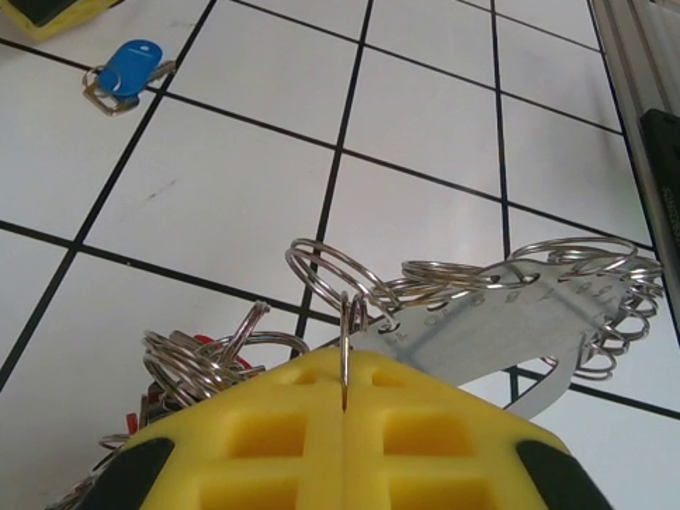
**Question:** Depth reading at the aluminium rail near (658,201)? (Unit: meters) Roughly is fine.
**Answer:** 0.36

**Question:** Is the aluminium rail near (658,201) sitting left or right of the fingertips?
**Answer:** right

